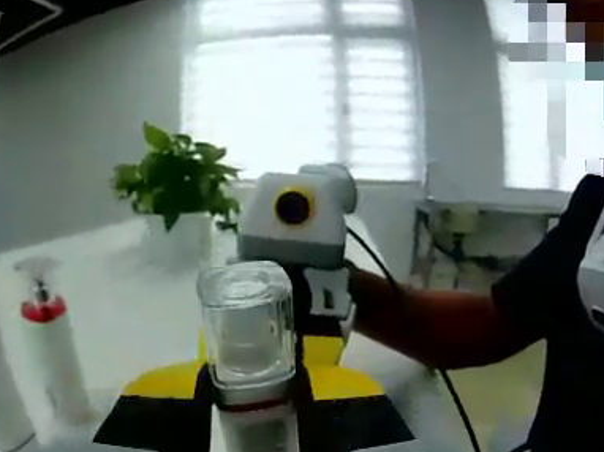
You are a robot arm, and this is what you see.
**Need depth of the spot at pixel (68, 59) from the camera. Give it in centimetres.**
233.3 cm

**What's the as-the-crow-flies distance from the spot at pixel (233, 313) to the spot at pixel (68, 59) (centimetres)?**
349.4 cm

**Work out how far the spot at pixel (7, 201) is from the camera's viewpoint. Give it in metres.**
2.560 m

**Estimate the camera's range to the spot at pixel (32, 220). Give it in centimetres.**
255.9 cm

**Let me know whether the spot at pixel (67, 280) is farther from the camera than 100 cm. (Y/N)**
N

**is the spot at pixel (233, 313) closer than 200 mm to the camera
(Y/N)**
Y

